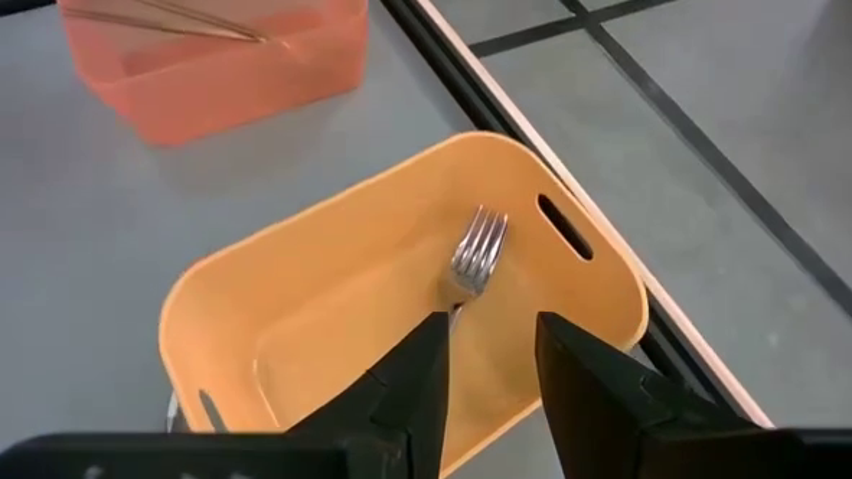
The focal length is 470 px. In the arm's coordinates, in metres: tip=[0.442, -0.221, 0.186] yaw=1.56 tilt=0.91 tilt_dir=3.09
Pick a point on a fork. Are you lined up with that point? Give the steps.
Fork: at (476, 257)
Spot straight below the gripper: (463, 444)
Error right in the picture ≈ 0.009 m
Error up in the picture ≈ 0.113 m
Picture right, in the arm's axes = (cos(yaw), sin(yaw)) = (cos(1.56), sin(1.56)) = (0.011, 1.000)
Picture up, in the arm's axes = (-sin(yaw), cos(yaw)) = (-1.000, 0.011)
Move = error right * picture right + error up * picture up = 0.009 * (0.011, 1.000) + 0.113 * (-1.000, 0.011) = (-0.113, 0.010) m
New position = tip + move = (0.442, -0.221) + (-0.113, 0.010) = (0.329, -0.211) m
Length of the move = sqrt((-0.113)^2 + 0.010^2) = 0.113 m
Lined up (within 0.02 m)? 0.113 >= 0.02, so no
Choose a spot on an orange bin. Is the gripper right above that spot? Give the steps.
Orange bin: at (191, 84)
Spot straight below the gripper: (463, 444)
Error right in the picture ≈ -0.181 m
Error up in the picture ≈ 0.212 m
Picture right, in the arm's axes = (cos(yaw), sin(yaw)) = (cos(1.56), sin(1.56)) = (0.011, 1.000)
Picture up, in the arm's axes = (-sin(yaw), cos(yaw)) = (-1.000, 0.011)
Move = error right * picture right + error up * picture up = -0.181 * (0.011, 1.000) + 0.212 * (-1.000, 0.011) = (-0.214, -0.179) m
New position = tip + move = (0.442, -0.221) + (-0.214, -0.179) = (0.228, -0.400) m
Length of the move = sqrt((-0.214)^2 + (-0.179)^2) = 0.279 m
Lined up (within 0.02 m)? 0.279 >= 0.02, so no
